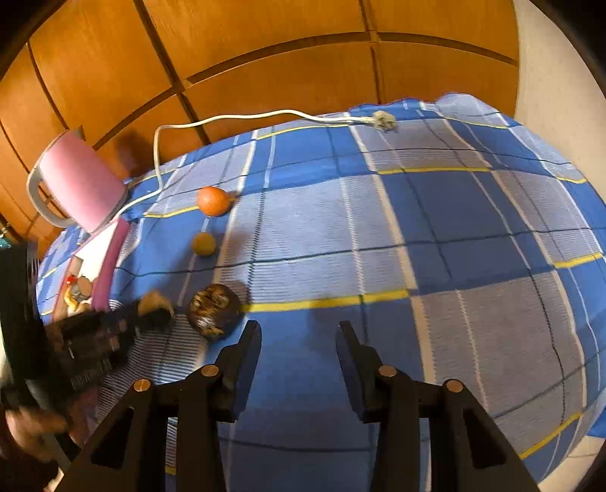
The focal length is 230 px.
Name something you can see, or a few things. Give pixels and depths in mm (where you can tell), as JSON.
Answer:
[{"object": "orange", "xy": [213, 200], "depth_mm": 251}, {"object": "pink kettle", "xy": [77, 181]}, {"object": "small brown fruit", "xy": [203, 244], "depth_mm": 228}]

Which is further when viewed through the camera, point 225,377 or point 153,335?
point 153,335

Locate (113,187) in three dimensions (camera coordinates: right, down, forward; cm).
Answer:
(-39.1, -16.2, 36.0)

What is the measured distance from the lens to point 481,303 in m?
0.139

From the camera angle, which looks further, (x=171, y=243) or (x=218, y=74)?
(x=218, y=74)

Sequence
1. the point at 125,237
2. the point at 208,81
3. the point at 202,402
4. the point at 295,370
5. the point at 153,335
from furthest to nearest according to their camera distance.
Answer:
the point at 208,81
the point at 125,237
the point at 153,335
the point at 295,370
the point at 202,402

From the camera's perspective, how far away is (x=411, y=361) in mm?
133

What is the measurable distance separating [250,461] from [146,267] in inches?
9.75

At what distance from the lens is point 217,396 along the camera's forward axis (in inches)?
2.58

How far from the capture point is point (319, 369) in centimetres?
14.7

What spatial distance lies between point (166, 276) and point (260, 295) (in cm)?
12.5

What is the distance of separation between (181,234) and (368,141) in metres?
0.287

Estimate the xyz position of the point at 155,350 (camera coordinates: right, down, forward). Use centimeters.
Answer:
(-13.5, 8.2, 18.1)

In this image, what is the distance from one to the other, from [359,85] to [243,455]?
0.538m

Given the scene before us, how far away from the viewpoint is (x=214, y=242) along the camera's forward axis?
0.772ft

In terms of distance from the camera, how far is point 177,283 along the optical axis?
0.738ft

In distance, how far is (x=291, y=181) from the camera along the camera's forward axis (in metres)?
0.273

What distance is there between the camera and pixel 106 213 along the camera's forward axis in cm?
35.7
